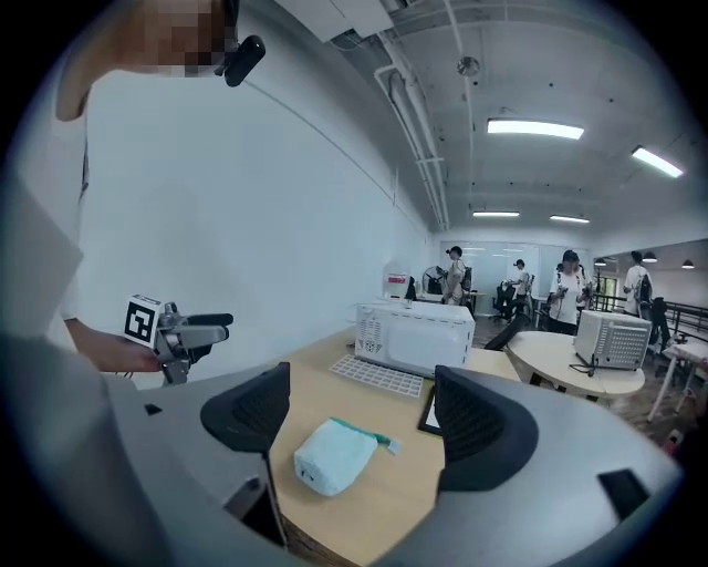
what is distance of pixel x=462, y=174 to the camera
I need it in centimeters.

About 324.3 cm.

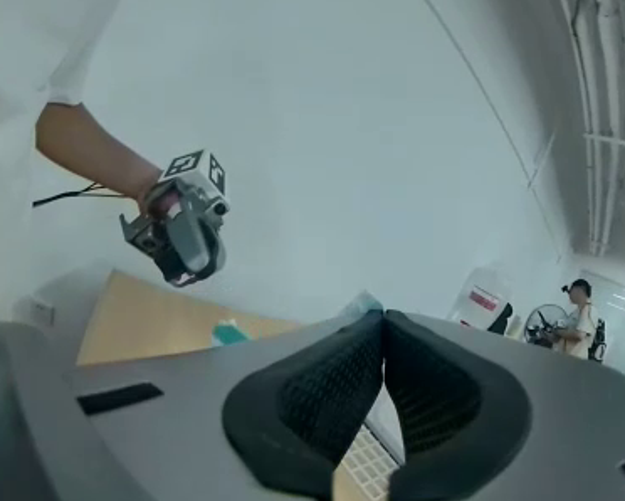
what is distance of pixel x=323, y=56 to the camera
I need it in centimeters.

About 68.7 cm.

